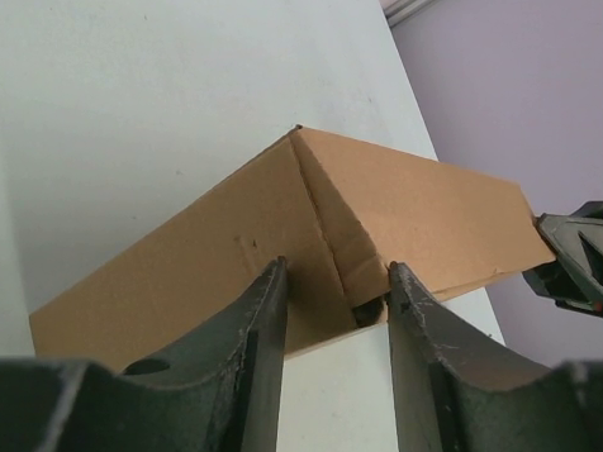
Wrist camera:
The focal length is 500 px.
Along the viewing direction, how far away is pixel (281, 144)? about 6.0 inches
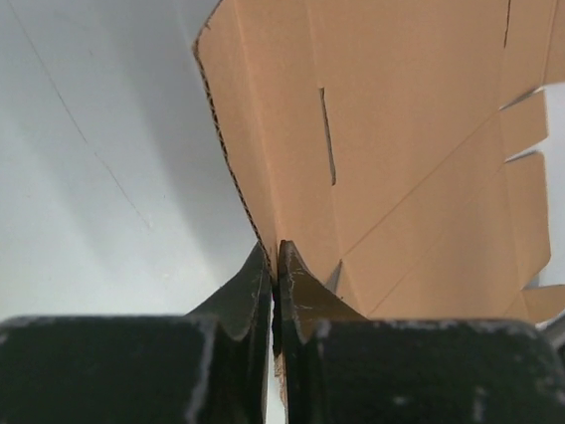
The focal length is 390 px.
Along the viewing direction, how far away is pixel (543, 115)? about 16.7 inches
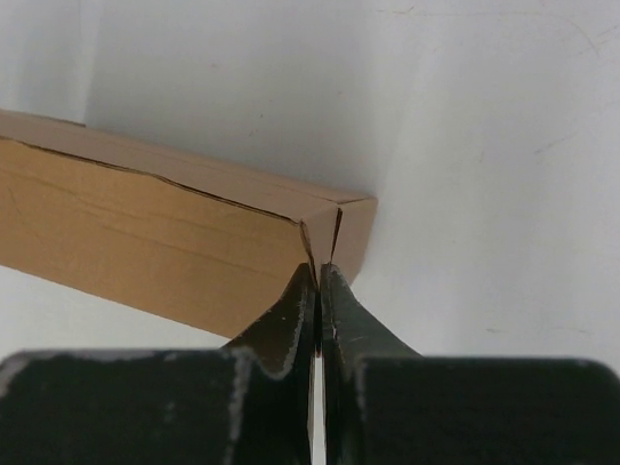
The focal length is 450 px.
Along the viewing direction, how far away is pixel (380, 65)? about 13.4 inches
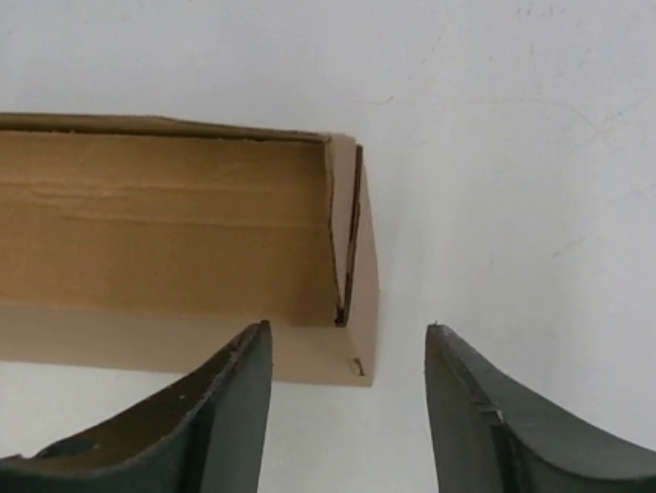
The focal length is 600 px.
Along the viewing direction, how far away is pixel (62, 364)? about 14.5 inches
